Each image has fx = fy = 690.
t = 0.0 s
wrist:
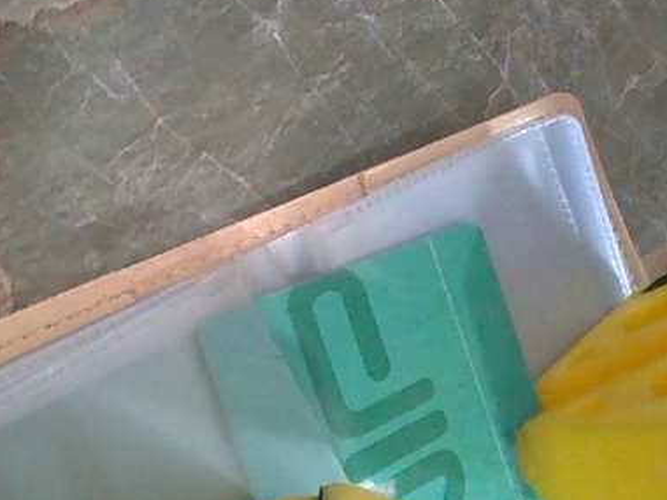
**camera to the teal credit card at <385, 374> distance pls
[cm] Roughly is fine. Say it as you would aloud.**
eleven centimetres

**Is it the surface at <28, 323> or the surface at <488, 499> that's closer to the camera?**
the surface at <28, 323>

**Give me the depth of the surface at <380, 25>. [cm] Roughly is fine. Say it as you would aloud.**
thirteen centimetres

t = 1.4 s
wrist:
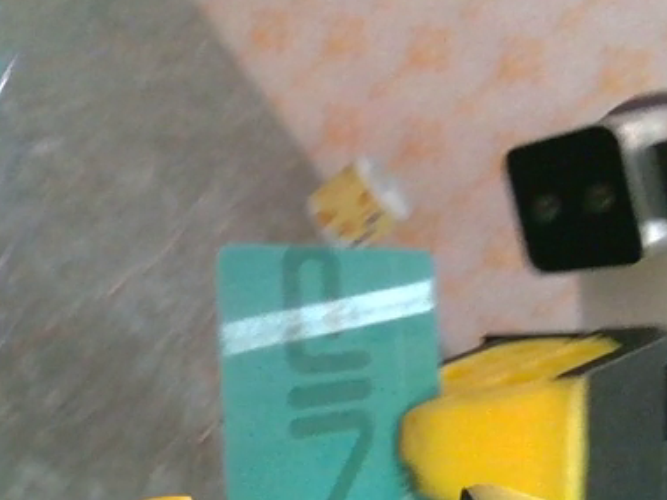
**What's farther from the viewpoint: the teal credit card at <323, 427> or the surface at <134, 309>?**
the surface at <134, 309>

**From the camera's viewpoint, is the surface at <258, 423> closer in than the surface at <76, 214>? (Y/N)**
Y

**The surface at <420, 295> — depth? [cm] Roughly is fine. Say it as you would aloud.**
fifteen centimetres

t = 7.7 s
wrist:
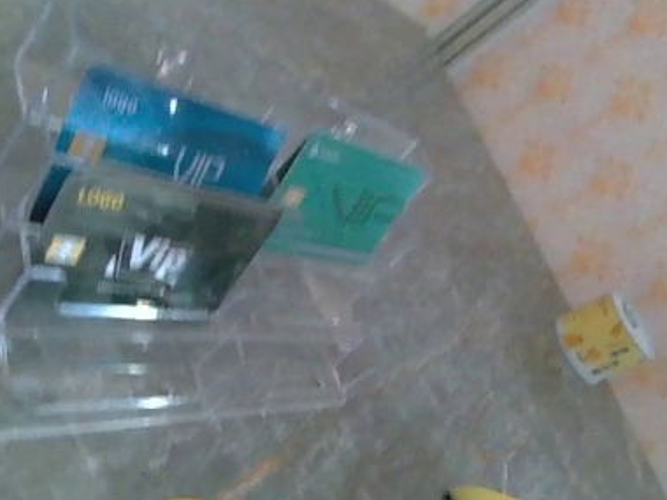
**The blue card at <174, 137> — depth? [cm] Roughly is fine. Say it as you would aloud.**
twenty-three centimetres

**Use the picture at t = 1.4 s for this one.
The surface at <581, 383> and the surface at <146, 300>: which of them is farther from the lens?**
the surface at <146, 300>

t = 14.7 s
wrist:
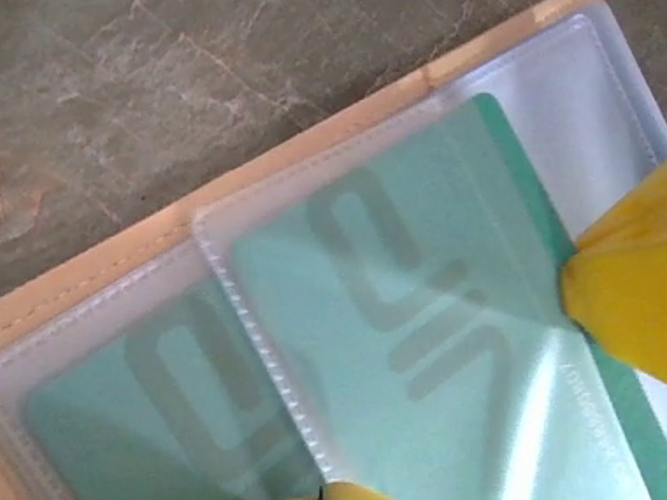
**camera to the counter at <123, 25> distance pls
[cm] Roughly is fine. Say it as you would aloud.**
eleven centimetres

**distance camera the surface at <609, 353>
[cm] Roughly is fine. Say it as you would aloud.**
twelve centimetres

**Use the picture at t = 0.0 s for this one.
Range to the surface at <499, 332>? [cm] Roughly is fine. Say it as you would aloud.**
twelve centimetres

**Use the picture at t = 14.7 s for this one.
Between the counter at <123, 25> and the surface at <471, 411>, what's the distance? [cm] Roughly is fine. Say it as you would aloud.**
eight centimetres

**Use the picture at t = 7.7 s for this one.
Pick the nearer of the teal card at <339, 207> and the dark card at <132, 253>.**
the dark card

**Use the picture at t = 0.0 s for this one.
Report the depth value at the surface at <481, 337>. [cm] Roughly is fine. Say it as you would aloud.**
twelve centimetres

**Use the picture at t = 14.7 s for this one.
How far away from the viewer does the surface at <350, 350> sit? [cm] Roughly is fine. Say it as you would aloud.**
ten centimetres

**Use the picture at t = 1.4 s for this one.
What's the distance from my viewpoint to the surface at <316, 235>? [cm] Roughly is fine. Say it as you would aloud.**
sixty-two centimetres

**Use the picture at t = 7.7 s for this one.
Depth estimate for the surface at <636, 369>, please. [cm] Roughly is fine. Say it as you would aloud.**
seventy-five centimetres

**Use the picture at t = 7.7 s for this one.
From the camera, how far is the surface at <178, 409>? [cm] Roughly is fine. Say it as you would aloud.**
twenty-eight centimetres

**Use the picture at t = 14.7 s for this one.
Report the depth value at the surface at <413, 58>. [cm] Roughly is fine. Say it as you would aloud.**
thirteen centimetres

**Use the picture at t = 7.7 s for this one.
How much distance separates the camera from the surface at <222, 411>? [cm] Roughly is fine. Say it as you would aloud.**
twenty-nine centimetres

